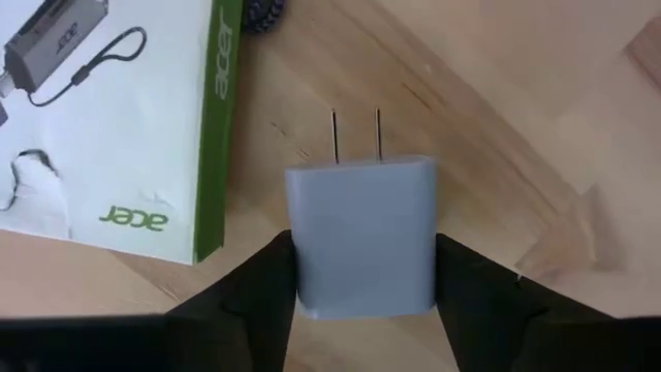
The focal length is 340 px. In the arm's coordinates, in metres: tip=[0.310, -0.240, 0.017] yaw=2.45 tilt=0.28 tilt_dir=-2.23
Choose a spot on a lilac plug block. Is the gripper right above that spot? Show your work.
Lilac plug block: at (360, 233)
Spot straight below the gripper: (364, 247)
Offset right in the picture: about -0.003 m
Offset up in the picture: about 0.008 m
Picture right, in the arm's axes = (cos(yaw), sin(yaw)) = (cos(2.45), sin(2.45)) = (-0.770, 0.638)
Picture up, in the arm's axes = (-sin(yaw), cos(yaw)) = (-0.638, -0.770)
Move = offset right * picture right + offset up * picture up = -0.003 * (-0.770, 0.638) + 0.008 * (-0.638, -0.770) = (-0.003, -0.008) m
Target = tip + move = (0.310, -0.240) + (-0.003, -0.008) = (0.307, -0.248) m
Length of the move = sqrt((-0.003)^2 + (-0.008)^2) = 0.009 m
Lined up (within 0.02 m)? 0.009 < 0.02, so yes
